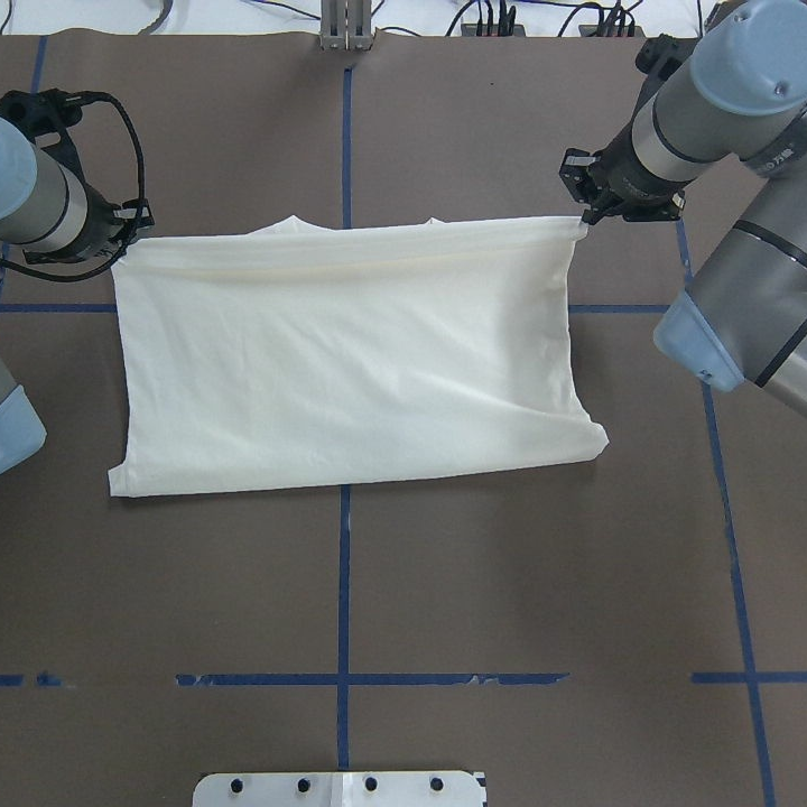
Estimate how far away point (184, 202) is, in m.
0.945
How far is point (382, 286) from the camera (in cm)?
86.2
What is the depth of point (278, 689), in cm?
75.8
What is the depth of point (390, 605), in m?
0.786
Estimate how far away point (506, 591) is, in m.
0.788
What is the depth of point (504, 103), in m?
1.004
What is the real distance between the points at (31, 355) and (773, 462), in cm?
81.7
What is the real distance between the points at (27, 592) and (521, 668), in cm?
49.6
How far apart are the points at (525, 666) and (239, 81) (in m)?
0.789
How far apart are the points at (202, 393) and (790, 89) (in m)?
0.587
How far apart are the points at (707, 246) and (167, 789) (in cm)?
82.9
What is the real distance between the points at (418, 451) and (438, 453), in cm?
2.1
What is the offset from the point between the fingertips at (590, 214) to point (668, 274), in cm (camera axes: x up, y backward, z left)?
-5.0, -8.1, -11.5
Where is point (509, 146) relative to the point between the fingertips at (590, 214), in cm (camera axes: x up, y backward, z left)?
11.9, -13.9, 6.1
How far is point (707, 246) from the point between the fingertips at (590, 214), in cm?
19.4
